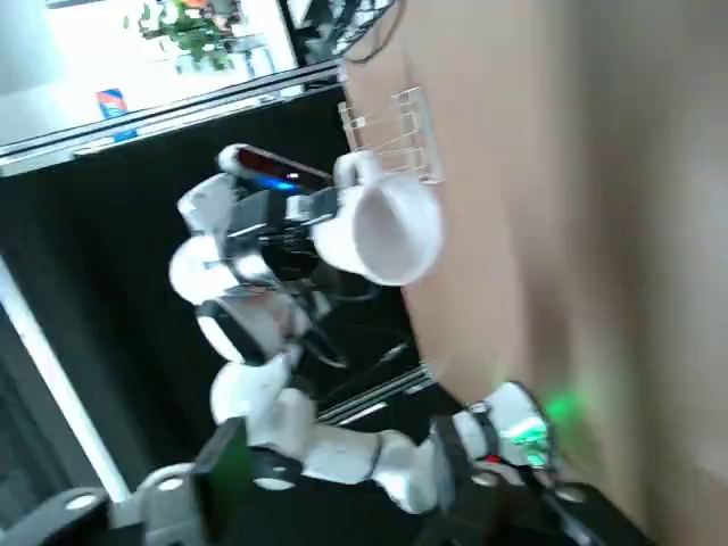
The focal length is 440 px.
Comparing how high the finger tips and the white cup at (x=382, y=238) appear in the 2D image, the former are lower.
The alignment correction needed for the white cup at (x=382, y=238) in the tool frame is 2 cm right and 6 cm up.
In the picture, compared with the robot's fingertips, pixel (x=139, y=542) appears lower.
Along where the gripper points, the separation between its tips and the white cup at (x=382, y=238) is 20 cm.
